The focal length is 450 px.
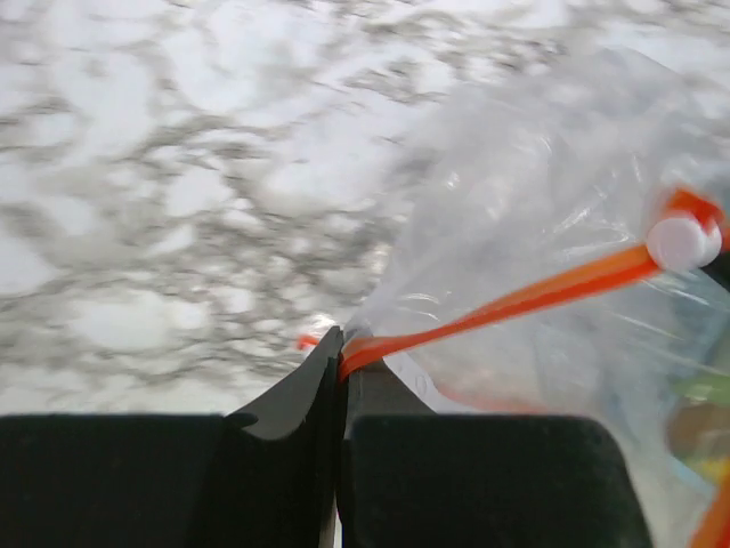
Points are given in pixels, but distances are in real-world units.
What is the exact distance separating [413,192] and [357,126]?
0.075 meters

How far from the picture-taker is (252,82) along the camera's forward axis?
0.380 m

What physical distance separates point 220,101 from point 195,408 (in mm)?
259

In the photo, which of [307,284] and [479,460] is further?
[307,284]

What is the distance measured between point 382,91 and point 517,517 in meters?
0.403

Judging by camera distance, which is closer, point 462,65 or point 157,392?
point 157,392

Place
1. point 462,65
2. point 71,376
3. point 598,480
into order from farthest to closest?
1. point 462,65
2. point 71,376
3. point 598,480

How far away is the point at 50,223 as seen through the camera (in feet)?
1.194

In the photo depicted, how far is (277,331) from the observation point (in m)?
0.378

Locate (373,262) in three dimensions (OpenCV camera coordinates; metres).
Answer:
(0.004, -0.015, 0.386)

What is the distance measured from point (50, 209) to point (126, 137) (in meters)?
0.085

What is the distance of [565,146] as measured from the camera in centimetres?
40.3

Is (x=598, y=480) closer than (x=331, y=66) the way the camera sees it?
Yes

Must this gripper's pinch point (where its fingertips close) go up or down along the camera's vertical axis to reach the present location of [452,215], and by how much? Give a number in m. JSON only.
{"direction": "up", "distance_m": 0.075}

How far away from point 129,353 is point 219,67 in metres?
0.252

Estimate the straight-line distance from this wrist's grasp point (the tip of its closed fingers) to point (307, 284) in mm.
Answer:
237

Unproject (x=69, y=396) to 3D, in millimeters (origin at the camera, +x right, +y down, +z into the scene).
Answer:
(-246, 96, 363)

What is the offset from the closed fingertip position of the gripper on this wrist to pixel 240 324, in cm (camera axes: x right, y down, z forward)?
(-10.1, 1.9, 22.7)

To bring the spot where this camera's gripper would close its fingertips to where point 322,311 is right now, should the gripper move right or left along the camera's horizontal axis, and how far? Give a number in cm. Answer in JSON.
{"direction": "left", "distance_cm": 3.3}

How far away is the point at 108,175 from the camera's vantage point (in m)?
0.369

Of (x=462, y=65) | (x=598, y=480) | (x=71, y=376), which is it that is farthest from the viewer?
(x=462, y=65)

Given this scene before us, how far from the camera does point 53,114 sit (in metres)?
0.366

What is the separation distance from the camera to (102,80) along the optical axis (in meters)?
0.370

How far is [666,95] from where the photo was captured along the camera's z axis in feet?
1.353

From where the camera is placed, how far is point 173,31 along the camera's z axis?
37.6 cm

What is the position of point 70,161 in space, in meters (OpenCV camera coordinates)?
(-0.248, -0.098, 0.366)

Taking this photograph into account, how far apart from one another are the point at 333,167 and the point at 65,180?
22.2cm
